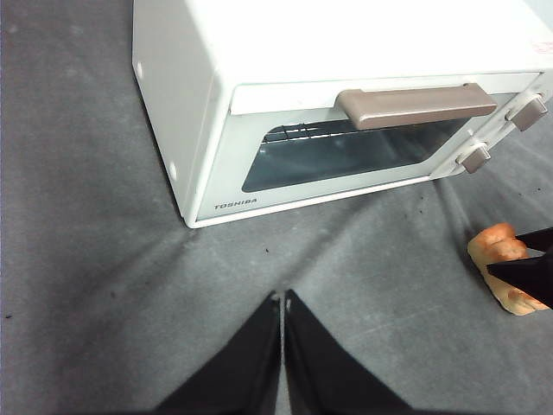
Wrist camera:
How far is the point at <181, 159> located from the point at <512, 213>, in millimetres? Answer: 476 mm.
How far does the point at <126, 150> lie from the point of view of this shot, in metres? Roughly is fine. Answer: 0.41 m.
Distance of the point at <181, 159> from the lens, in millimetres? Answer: 318 mm.
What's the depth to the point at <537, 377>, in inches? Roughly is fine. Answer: 17 in.
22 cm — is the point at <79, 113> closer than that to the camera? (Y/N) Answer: N.
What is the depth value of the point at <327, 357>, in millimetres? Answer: 80 mm.
